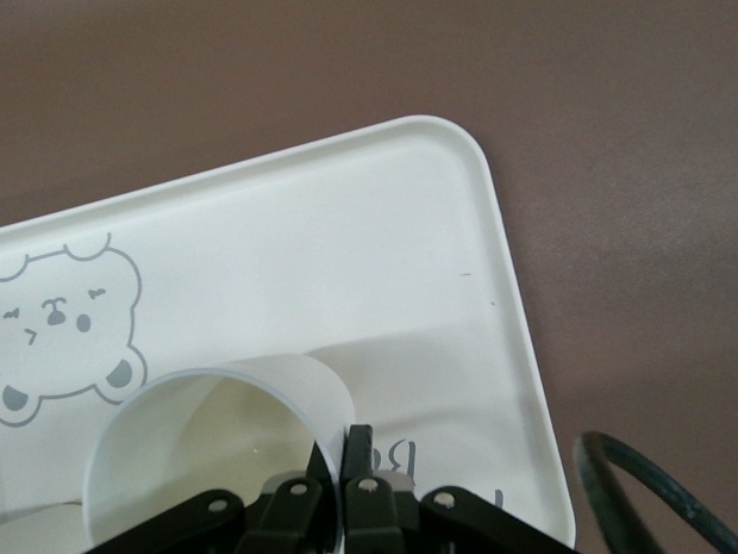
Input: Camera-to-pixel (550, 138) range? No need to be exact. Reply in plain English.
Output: Roughly 221 mm.
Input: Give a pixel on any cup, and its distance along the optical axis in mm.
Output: (218, 452), 189 mm
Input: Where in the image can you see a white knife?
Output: There isn't a white knife in this view.
